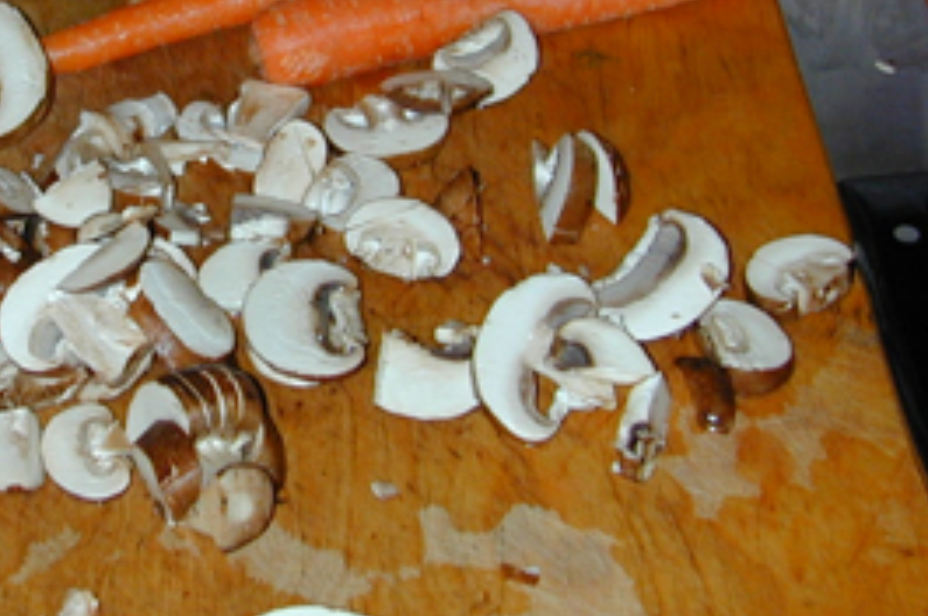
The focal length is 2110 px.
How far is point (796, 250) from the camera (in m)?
0.639
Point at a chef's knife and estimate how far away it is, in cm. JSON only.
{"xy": [905, 180], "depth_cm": 64.9}
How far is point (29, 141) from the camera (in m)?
0.690
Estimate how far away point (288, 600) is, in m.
0.591
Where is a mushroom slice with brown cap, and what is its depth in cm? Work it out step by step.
Position in the image: (527, 351)
Endpoints: (506, 428), (548, 274)
Size in pixels = √((548 - 506)² + (428 - 274)²) = 160 px
Actual size ≈ 4.6 cm
Depth = focal length × actual size / size in pixels = 2110 × 4.6 / 160 = 60.7 cm
